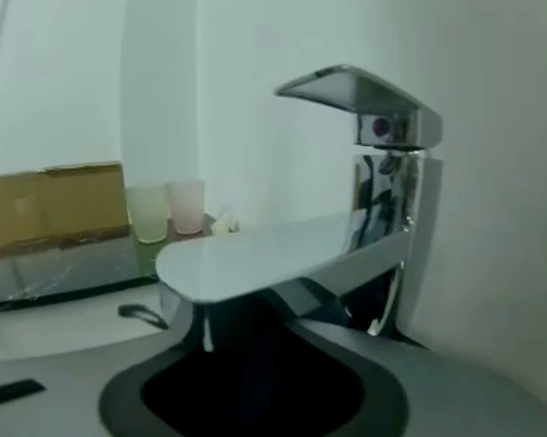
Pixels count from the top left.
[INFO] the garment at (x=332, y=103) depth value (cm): Garment not visible.
[INFO] the surface at (x=85, y=130) to the surface at (x=334, y=88) depth separation (cm): 56.2
[INFO] sensor-to-faucet at (x=377, y=137) distance (cm): 11.0
[INFO] the surface at (x=58, y=139) depth from viewpoint (cm): 58.7
